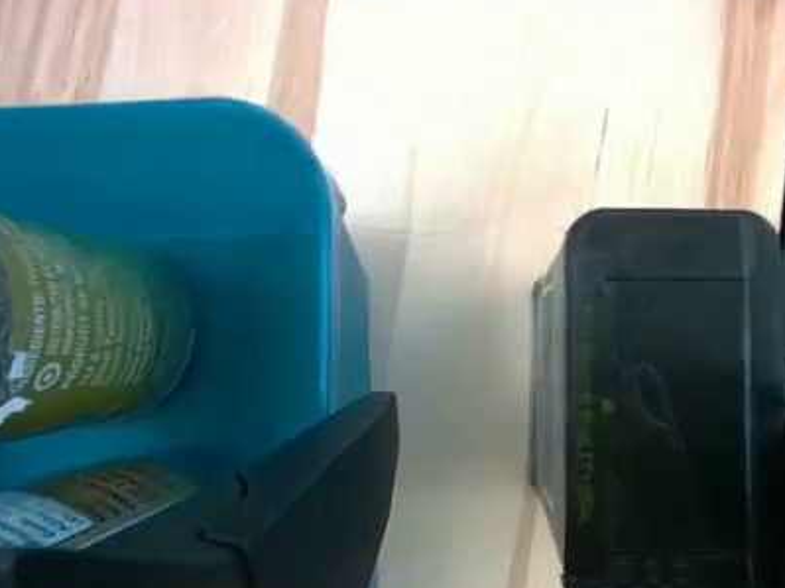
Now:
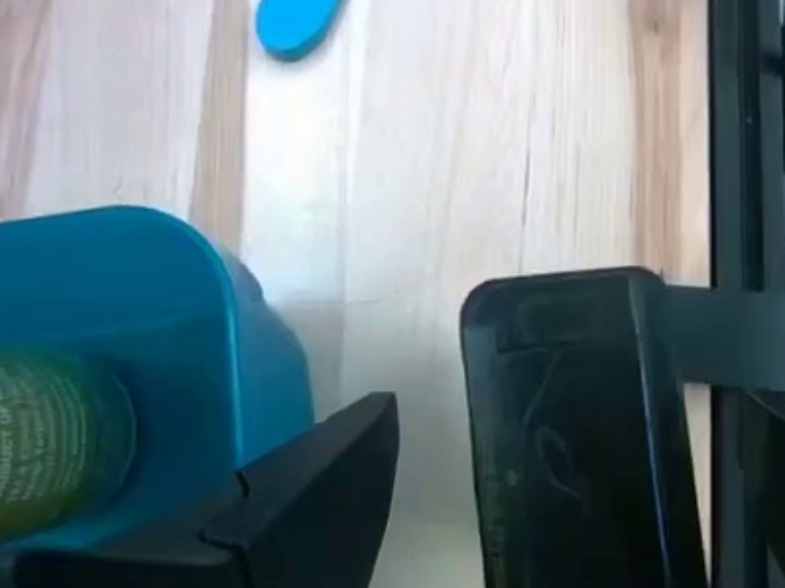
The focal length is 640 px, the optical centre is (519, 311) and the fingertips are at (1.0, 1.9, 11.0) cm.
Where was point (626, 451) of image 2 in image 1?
[720, 395]
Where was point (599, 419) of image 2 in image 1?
[696, 360]
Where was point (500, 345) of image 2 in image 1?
[607, 273]
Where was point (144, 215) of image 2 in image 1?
[248, 111]
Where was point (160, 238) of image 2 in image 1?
[260, 138]
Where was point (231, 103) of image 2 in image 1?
[311, 18]
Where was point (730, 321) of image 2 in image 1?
out of view
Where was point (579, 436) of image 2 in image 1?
[675, 375]
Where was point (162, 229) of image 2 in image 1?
[264, 127]
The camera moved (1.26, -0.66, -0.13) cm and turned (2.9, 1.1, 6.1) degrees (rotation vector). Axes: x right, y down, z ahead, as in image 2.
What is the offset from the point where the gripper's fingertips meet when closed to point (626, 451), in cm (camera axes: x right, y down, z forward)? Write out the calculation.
Same point in image 1: (720, 395)
Lens distortion: small
Without the rotation = (720, 395) rotated by (-2.9, -1.1, -6.1) degrees = (717, 406)
Disparity in x = 717 - 626 = 91 px
Pixels from centre = 717 - 519 = 198 px
Depth = (focal length * move right - pixels from centre * move ahead) / disparity = (640 * 1.26 - 198 * (-0.13)) / 91 = (806.4 - (-25.74)) / 91 = 832.14 / 91 = 9.1 cm
Right of the camera = (x - centre x) * depth / focal length = (626 - 519) * 9.1 / 640 = 1.5 cm
Down from the camera = (y - centre y) * depth / focal length = (451 - 311) * 9.1 / 640 = 2.0 cm
Offset = (right, down, depth) - fingertips = (1.5, 2.0, 9.1) - (1.0, 1.9, 11.0) = (0.5, 0.1, -1.9) cm
Between the fingers? yes
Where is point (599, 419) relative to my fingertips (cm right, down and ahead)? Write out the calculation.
Same point in image 1: (696, 360)
Lens distortion: small
Without the rotation = (696, 360) rotated by (-2.9, -1.1, -6.1) degrees = (690, 374)
Disparity in x = 690 - 599 = 91 px
Pixels from centre = 690 - 519 = 171 px
Depth = (focal length * move right - pixels from centre * move ahead) / disparity = (640 * 1.26 - 171 * (-0.13)) / 91 = (806.4 - (-22.23)) / 91 = 828.63 / 91 = 9.1 cm
Right of the camera = (x - centre x) * depth / focal length = (599 - 519) * 9.1 / 640 = 1.1 cm
Down from the camera = (y - centre y) * depth / focal length = (419 - 311) * 9.1 / 640 = 1.5 cm
Offset = (right, down, depth) - fingertips = (1.1, 1.5, 9.1) - (1.0, 1.9, 11.0) = (0.1, -0.4, -1.9) cm
Between the fingers? yes
